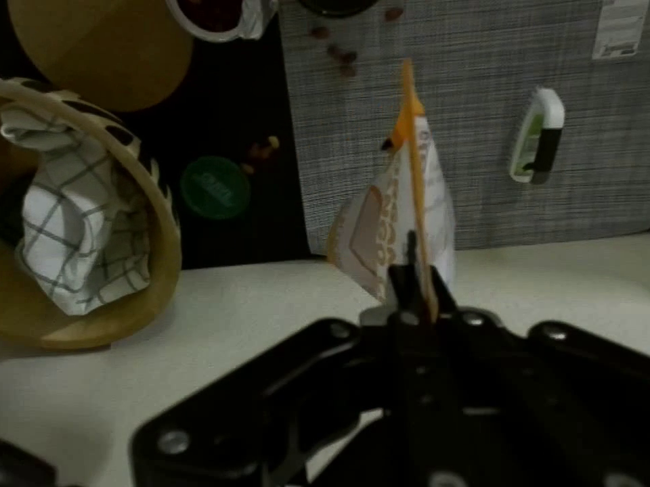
Query: Estimate the real-world distance between point x=179, y=252 and point x=285, y=462.
Result: approximately 425mm
Query: distance from the green lid near x=215, y=188 to point x=554, y=216?
Result: approximately 431mm
